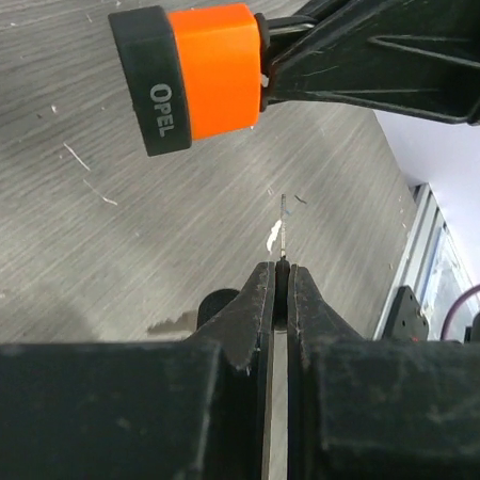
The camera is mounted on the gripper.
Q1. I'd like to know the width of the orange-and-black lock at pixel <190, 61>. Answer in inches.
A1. Roughly 1.6 inches.

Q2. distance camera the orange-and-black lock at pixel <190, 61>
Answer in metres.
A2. Roughly 0.121 metres.

